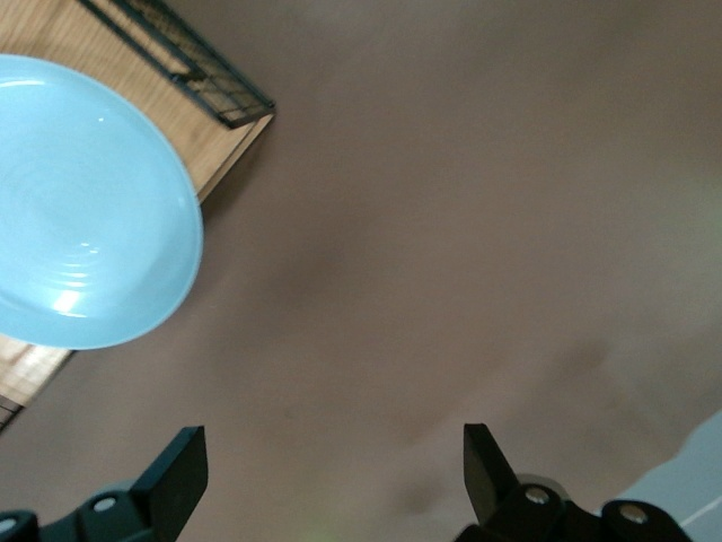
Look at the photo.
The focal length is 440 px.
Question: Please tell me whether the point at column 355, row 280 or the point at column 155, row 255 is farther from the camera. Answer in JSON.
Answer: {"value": "point at column 355, row 280"}

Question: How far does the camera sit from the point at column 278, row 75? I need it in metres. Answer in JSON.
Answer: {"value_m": 0.405}

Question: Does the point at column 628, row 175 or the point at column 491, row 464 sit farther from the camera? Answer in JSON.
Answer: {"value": "point at column 628, row 175"}

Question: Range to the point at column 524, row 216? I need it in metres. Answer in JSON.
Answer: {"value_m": 0.482}

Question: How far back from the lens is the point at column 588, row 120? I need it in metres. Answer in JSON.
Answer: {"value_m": 0.446}

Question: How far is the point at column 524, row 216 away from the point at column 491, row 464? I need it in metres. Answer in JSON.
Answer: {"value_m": 0.407}

